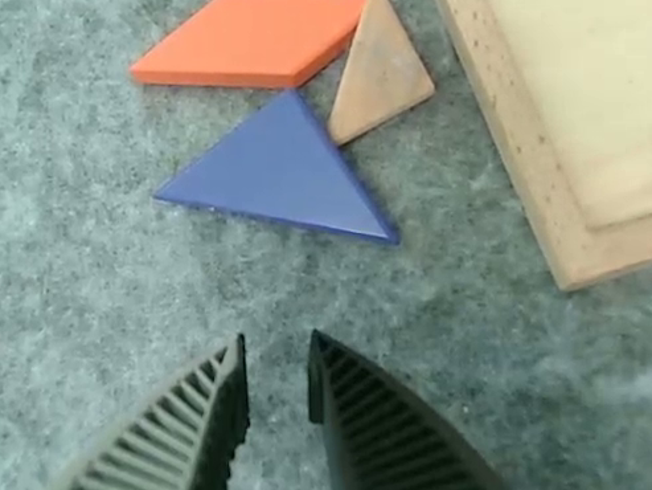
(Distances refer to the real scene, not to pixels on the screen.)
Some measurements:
Q: distance between the spot at pixel (58, 303) and the spot at pixel (93, 436)? Tell me briefly. -> Straight line: 1.5 in.
Find the depth of the spot at pixel (534, 380). Answer in a sentence. -> That's 5.7 in.
Distance between the spot at pixel (566, 76) and the spot at pixel (624, 395) please
Answer in a sentence. -> I get 3.2 in.
camera to the spot at pixel (258, 154) distance pls
Answer in a sentence. -> The spot at pixel (258, 154) sits about 6.2 in away.
